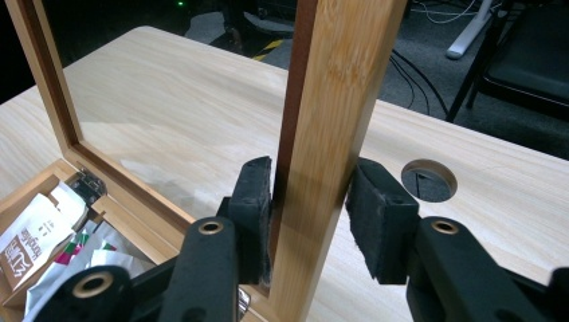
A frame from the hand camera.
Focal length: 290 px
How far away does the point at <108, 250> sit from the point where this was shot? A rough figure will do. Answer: 172 mm
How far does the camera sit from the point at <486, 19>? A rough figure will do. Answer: 1539 mm
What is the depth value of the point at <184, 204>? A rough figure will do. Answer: 284 mm
